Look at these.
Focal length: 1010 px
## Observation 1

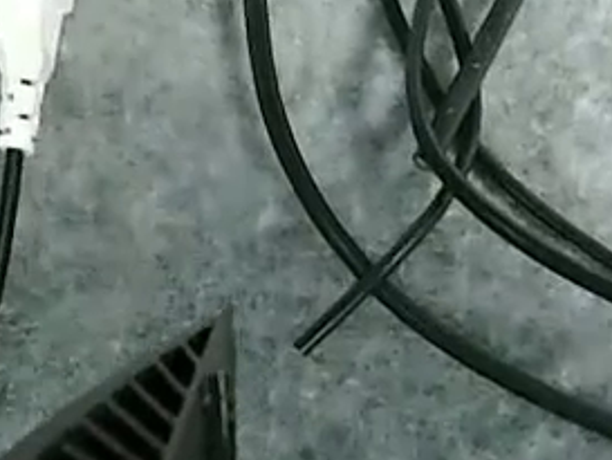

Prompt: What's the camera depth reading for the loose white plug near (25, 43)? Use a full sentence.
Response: Relative to the camera, the loose white plug near (25, 43) sits at a depth of 0.206 m.

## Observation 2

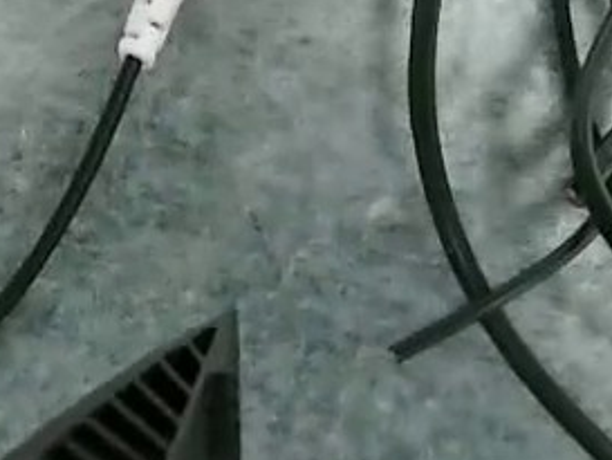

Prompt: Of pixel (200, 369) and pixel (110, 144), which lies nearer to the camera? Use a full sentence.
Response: Comparing pixel (200, 369) and pixel (110, 144), the smaller distance from the camera belongs to pixel (200, 369).

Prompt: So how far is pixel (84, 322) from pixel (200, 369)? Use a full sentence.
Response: The actual distance between pixel (84, 322) and pixel (200, 369) is close to 0.067 m.

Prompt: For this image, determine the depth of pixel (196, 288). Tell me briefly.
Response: Pixel (196, 288) is at a depth of 0.184 m.

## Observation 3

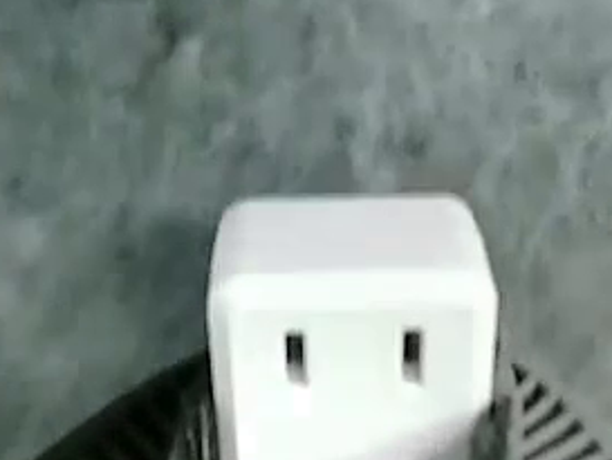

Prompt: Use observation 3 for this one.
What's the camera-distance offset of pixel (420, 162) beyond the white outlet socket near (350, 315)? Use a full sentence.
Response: Subtracting the depth of the white outlet socket near (350, 315) from that of pixel (420, 162) gives 0.020 m.

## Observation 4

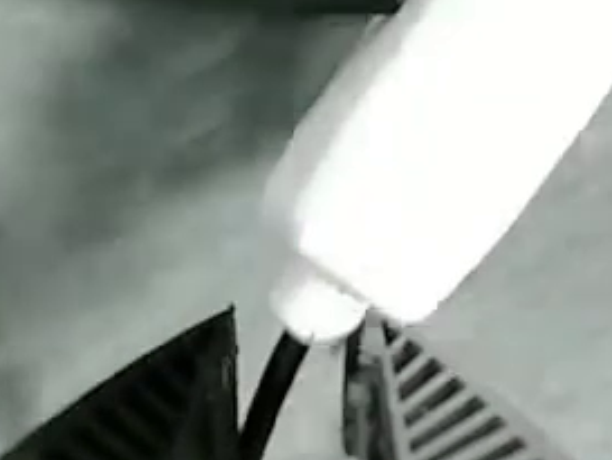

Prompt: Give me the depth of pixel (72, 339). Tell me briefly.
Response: The distance between the lens and pixel (72, 339) is 0.167 m.

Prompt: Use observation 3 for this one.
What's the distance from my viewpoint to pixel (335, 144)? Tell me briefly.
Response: The distance between the lens and pixel (335, 144) is 0.126 m.

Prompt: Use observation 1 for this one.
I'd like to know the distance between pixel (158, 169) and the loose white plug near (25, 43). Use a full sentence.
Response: The distance of pixel (158, 169) from the loose white plug near (25, 43) is about 0.037 m.

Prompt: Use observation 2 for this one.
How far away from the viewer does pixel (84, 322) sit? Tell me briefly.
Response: Along the camera's viewing axis, pixel (84, 322) is 0.182 m out.

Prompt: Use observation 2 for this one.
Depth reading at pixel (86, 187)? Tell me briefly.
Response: Pixel (86, 187) has a depth from the camera of 0.183 m.

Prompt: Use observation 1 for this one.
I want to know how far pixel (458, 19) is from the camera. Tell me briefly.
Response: The distance between the lens and pixel (458, 19) is 0.208 m.

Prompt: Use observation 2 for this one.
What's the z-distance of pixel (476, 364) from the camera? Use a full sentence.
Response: From where the picture was taken, pixel (476, 364) is about 0.183 m away.

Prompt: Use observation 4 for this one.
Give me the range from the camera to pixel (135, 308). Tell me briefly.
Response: The scene depth at pixel (135, 308) is 0.164 m.

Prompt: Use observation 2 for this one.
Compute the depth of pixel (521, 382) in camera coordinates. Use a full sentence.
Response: Judging by eye, pixel (521, 382) is 0.183 m from the camera.

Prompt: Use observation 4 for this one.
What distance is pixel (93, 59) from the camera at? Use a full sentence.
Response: Judging by eye, pixel (93, 59) is 0.142 m from the camera.

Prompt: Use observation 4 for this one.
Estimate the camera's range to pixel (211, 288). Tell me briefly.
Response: The camera is separated from pixel (211, 288) by 0.162 m.

